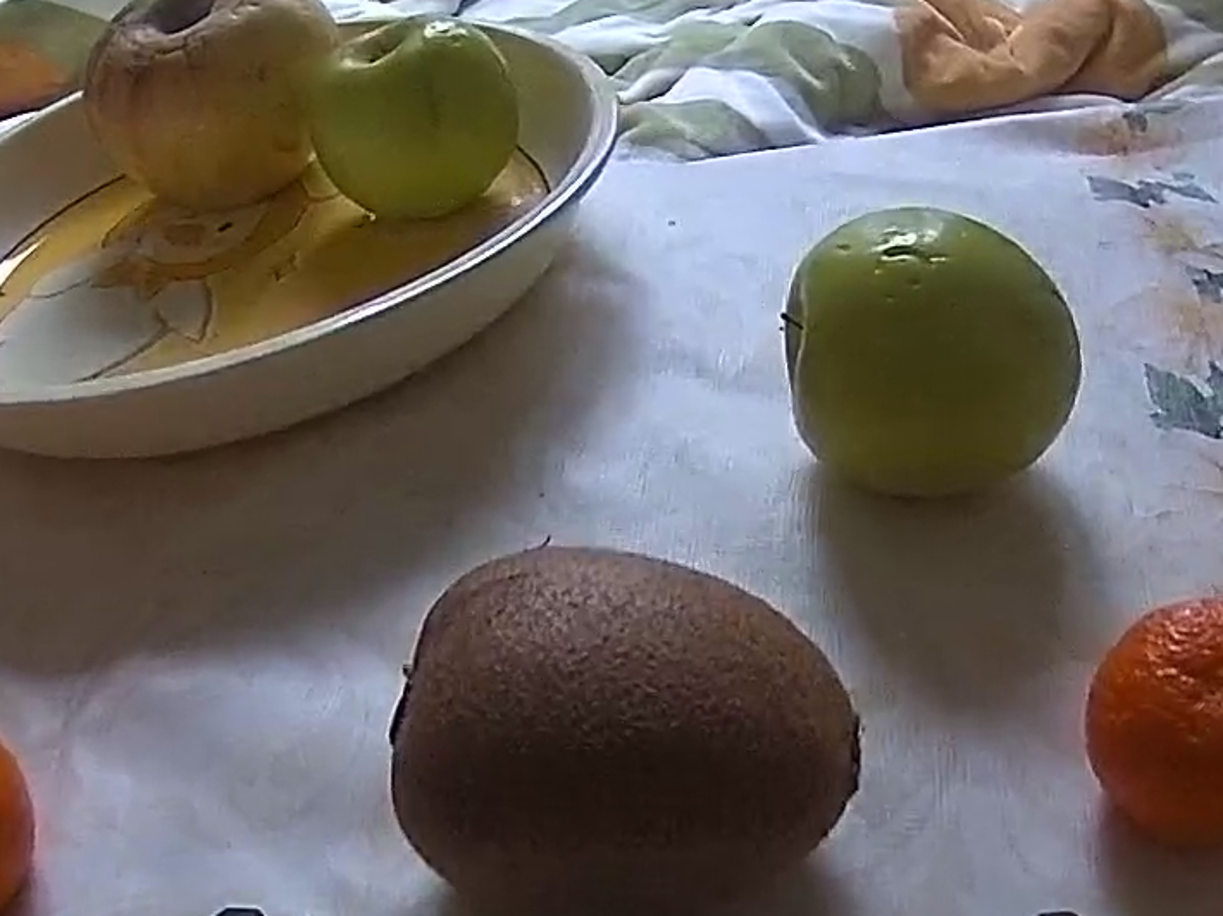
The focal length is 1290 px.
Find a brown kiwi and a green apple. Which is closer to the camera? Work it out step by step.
Brown kiwi: pixel (608, 725), depth ~ 16.4 cm
Green apple: pixel (934, 353), depth ~ 21.0 cm
Compare the depths: 16.4 < 21.0
Closer: brown kiwi
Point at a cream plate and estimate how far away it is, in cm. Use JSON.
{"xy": [64, 314], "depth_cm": 30.4}
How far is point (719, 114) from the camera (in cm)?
63.0
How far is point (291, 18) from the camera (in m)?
0.30
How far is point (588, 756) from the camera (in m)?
0.16
